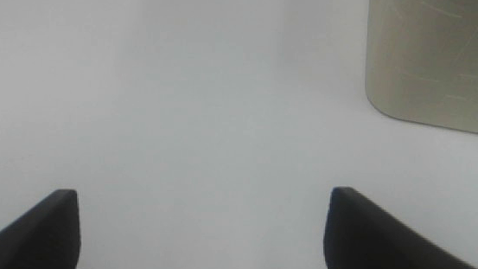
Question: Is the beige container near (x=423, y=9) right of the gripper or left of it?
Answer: Right.

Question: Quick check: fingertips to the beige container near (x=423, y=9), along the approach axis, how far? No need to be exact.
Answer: 20 cm.

